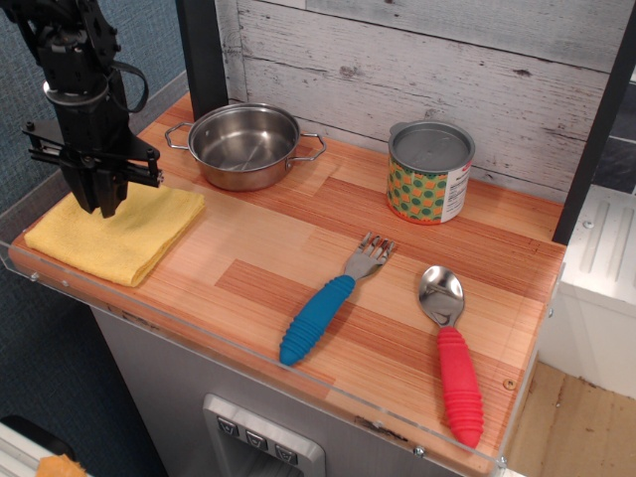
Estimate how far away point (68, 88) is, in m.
0.389
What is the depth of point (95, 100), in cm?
39.4
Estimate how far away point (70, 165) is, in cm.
43.8
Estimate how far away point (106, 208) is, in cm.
46.4
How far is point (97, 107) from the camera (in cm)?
40.6
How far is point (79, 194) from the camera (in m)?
0.459
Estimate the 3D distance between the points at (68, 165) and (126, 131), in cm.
4.8
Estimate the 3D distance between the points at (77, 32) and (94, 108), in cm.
4.9
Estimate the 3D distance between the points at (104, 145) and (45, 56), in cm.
7.5
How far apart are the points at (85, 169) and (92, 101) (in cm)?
7.4
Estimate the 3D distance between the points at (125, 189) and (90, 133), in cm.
7.3
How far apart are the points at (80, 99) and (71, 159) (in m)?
0.064
